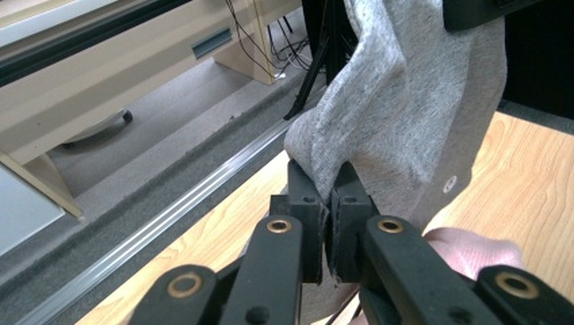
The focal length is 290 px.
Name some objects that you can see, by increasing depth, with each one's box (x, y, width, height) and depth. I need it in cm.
- pink cloth: [351, 228, 174, 97], 16.2 cm
- beige desk: [80, 114, 494, 210], 38.0 cm
- beige desk: [0, 0, 301, 217], 99.9 cm
- black tripod: [284, 0, 73, 121], 136.8 cm

